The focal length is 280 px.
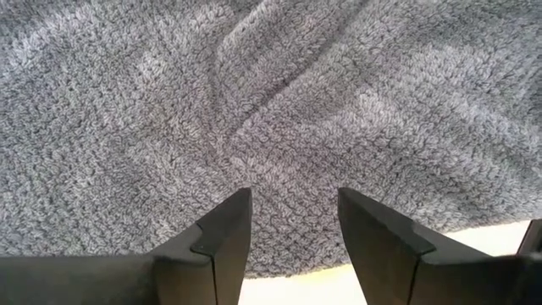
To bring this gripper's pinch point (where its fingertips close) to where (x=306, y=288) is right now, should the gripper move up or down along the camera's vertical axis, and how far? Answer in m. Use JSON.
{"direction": "down", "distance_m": 0.078}

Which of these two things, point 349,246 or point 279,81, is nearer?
point 349,246

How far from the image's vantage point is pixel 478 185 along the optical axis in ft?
0.569

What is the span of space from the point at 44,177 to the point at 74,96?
0.187 feet

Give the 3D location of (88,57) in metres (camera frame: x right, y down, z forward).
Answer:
(-0.128, -0.068, 0.189)

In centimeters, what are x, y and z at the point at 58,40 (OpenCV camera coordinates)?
(-15.0, -8.0, 18.9)

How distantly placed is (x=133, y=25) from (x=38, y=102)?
8.3 centimetres

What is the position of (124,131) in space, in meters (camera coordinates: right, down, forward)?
(-0.100, -0.016, 0.183)

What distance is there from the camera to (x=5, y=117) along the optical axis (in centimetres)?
18.1

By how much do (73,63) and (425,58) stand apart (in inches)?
9.68

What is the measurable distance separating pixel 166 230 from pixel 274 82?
11.9cm

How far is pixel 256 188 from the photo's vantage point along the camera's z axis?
17.7 centimetres

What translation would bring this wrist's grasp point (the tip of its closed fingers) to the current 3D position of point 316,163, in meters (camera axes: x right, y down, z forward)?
(0.018, -0.014, 0.072)

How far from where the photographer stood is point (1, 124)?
0.180 metres

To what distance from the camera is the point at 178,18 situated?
192 mm

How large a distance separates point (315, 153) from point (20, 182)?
19.3 cm

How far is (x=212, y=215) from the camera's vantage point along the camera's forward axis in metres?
0.079

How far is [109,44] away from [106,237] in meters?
0.131

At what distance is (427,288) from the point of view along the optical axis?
56 mm

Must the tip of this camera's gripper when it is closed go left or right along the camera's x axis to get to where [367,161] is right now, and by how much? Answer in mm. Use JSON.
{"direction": "right", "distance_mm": 52}

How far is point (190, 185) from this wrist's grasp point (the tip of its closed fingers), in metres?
0.094

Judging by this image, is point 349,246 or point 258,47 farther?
point 258,47

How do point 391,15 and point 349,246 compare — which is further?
point 391,15

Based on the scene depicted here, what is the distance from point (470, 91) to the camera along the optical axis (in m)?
0.189

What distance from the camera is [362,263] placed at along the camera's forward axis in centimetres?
8.6
